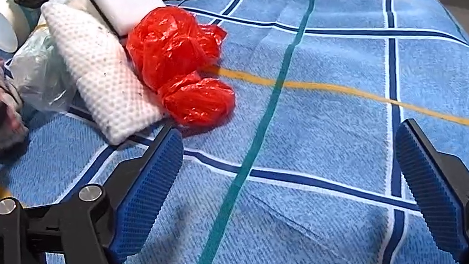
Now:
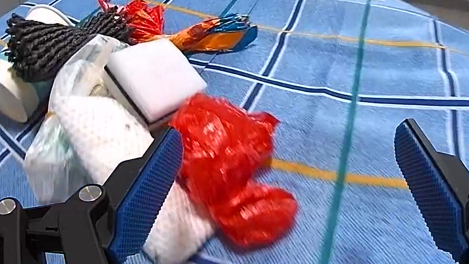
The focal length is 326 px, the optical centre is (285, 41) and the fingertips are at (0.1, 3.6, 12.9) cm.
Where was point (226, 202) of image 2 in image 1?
[171, 82]
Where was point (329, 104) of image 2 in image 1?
[278, 33]
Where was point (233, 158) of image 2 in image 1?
[179, 40]
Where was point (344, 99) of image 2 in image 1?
[291, 30]
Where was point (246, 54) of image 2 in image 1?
[211, 0]
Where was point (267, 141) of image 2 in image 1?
[215, 49]
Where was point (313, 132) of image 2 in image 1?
[258, 49]
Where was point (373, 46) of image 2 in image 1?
out of view
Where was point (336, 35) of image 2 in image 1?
out of view
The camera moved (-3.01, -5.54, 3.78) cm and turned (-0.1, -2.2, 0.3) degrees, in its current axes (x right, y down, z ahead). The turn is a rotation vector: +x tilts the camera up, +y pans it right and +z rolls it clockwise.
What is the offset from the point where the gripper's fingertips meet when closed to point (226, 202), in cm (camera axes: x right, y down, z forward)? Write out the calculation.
Match in image 1: (171, 82)
Lens distortion: too large to triangulate
Depth by eye ≈ 14.6 cm
Right of the camera ≈ -2.9 cm
Down from the camera ≈ 8.0 cm
From the fingertips = (right, down, depth) - fingertips = (-2.9, 8.0, 14.6) - (0.1, 3.6, 12.9) = (-3.0, 4.4, 1.7) cm
Would closing now pinch that exact spot? no
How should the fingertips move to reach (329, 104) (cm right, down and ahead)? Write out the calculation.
Match in image 1: (278, 33)
Lens distortion: small
Without the rotation = (278, 33) rotated by (0.1, 2.2, -0.3) degrees = (290, 32)
Shift in y = 32 - 104 = -72 px
Pixels from centre = 32 - 41 = -9 px
Depth = (focal length * move down - pixels from centre * move ahead) / shift = (326 * (-5.54) - (-9) * 3.78) / (-72) = (-1806.04 - (-34.02)) / (-72) = -1772.02 / (-72) = 24.6 cm
Right of the camera = (x - centre x) * depth / focal length = (329 - 285) * 24.6 / 326 = 3.3 cm
Down from the camera = (y - centre y) * depth / focal length = (104 - 41) * 24.6 / 326 = 4.8 cm
From the fingertips = (right, down, depth) - fingertips = (3.3, 4.8, 24.6) - (0.1, 3.6, 12.9) = (3.2, 1.2, 11.7) cm
Would closing now pinch that exact spot? no
